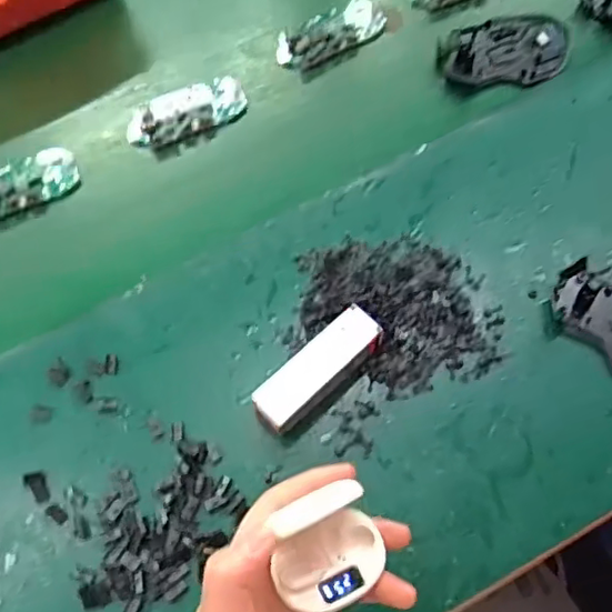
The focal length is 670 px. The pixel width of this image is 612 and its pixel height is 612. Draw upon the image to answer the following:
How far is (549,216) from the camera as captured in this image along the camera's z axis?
51.9 cm

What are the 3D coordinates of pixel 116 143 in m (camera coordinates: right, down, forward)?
(-0.158, -0.133, 0.571)

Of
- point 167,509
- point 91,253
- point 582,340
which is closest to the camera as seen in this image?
point 167,509

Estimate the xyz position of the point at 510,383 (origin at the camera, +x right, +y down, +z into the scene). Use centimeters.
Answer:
(13.9, 5.4, 45.5)

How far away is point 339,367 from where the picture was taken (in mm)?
428

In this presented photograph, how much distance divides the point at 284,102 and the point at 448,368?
275 mm

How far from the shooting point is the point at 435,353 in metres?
0.463

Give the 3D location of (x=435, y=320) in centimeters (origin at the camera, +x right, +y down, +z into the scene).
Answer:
(9.1, 1.1, 47.3)

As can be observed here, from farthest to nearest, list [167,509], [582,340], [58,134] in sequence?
[58,134]
[582,340]
[167,509]

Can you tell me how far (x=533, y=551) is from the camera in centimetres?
40.8

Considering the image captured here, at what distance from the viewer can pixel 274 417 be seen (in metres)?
0.418

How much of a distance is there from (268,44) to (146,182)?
0.563ft

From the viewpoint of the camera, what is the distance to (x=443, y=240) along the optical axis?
1.668ft

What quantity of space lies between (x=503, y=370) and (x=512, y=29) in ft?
1.058

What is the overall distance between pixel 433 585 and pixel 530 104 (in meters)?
0.387

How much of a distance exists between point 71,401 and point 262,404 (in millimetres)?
137

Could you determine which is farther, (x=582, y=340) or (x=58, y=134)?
(x=58, y=134)

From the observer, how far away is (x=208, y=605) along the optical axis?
272 mm

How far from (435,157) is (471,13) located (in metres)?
0.170

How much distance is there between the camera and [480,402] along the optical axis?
45.1 cm

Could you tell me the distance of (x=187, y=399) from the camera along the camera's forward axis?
1.504 ft

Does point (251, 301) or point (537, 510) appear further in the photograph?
point (251, 301)
